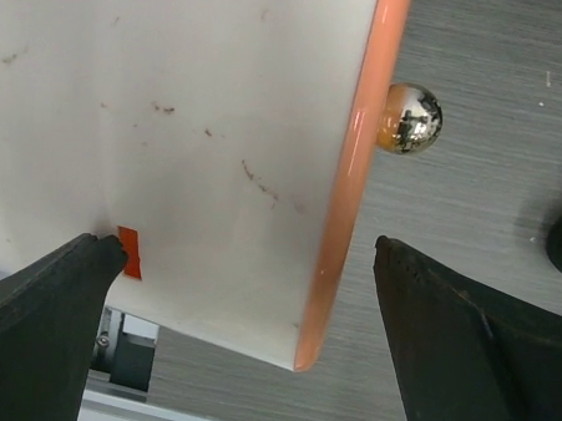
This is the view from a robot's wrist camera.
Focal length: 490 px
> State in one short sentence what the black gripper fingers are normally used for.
They are used for grasping and holding objects.
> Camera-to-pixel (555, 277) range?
Roughly 39.0cm
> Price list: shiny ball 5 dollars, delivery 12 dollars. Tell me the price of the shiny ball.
The shiny ball costs 5 dollars.
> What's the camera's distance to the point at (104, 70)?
Roughly 12.5cm
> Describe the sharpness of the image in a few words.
Slightly soft and grainy
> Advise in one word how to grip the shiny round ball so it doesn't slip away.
Firmly
